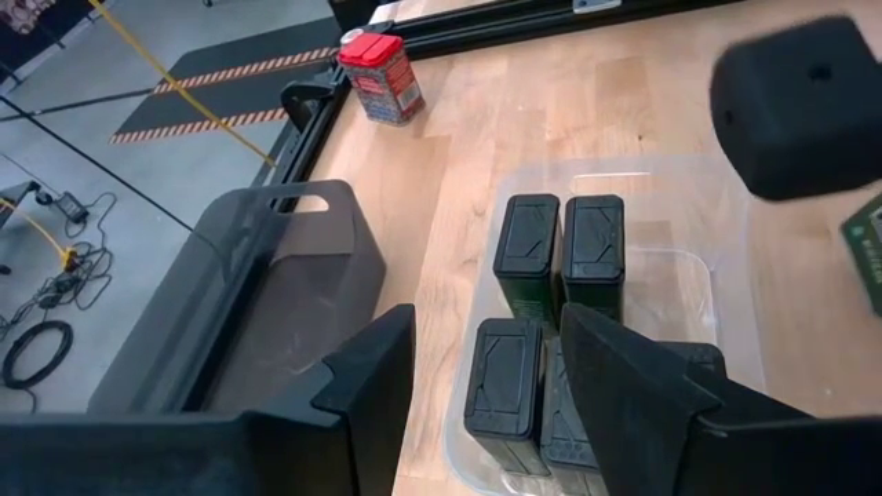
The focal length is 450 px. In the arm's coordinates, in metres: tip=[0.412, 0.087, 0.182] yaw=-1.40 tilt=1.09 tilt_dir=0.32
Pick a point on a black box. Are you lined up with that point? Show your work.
Black box: at (503, 400)
Where the gripper would land if lowered vertically: (538, 455)
Error right in the picture ~ -0.012 m
Error up in the picture ~ 0.023 m
Picture right, in the arm's axes = (cos(yaw), sin(yaw)) = (cos(-1.40), sin(-1.40)) = (0.170, -0.985)
Picture up, in the arm's axes = (-sin(yaw), cos(yaw)) = (0.985, 0.170)
Move = error right * picture right + error up * picture up = -0.012 * (0.170, -0.985) + 0.023 * (0.985, 0.170) = (0.021, 0.016) m
Goal = tip + move = (0.412, 0.087) + (0.021, 0.016) = (0.433, 0.103) m
Distance to move = sqrt(0.021**2 + 0.016**2) = 0.026 m
Lined up (within 0.02 m)? 0.026 >= 0.02, so no
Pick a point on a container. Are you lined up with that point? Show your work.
Container: at (684, 194)
Where the gripper would land if lowered vertically: (538, 455)
Error right in the picture ~ 0.129 m
Error up in the picture ~ 0.197 m
Picture right, in the arm's axes = (cos(yaw), sin(yaw)) = (cos(-1.40), sin(-1.40)) = (0.170, -0.985)
Picture up, in the arm's axes = (-sin(yaw), cos(yaw)) = (0.985, 0.170)
Move = error right * picture right + error up * picture up = 0.129 * (0.170, -0.985) + 0.197 * (0.985, 0.170) = (0.216, -0.094) m
Goal = tip + move = (0.412, 0.087) + (0.216, -0.094) = (0.628, -0.007) m
Distance to move = sqrt(0.216**2 + (-0.094)**2) = 0.236 m
Lined up (within 0.02 m)? 0.236 >= 0.02, so no
